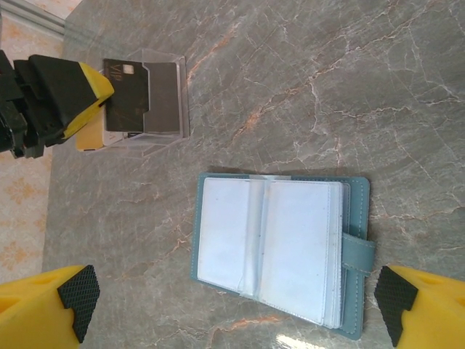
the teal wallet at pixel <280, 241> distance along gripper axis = 10.0 cm
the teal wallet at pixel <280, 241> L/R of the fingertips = Right
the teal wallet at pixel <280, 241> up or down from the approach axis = Down
